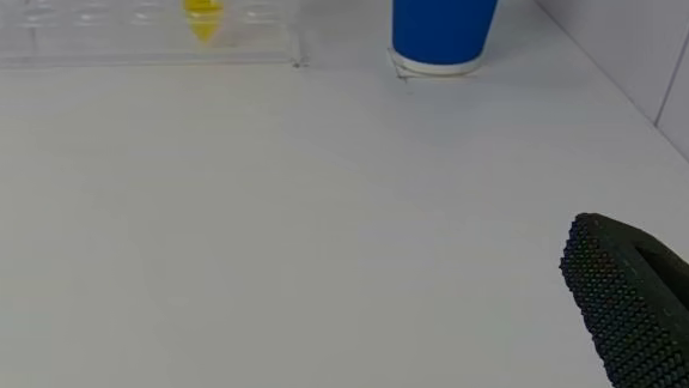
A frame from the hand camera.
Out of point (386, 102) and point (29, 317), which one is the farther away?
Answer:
Point (386, 102)
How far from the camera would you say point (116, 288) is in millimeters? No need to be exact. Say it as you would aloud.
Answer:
Three hundred twenty-six millimetres
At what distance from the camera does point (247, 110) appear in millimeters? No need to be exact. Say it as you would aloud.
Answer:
Four hundred seventy-five millimetres
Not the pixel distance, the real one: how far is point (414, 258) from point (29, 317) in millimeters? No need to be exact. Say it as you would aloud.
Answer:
One hundred seventy-three millimetres
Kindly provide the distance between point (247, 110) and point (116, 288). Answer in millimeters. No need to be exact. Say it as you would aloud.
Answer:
One hundred seventy-eight millimetres
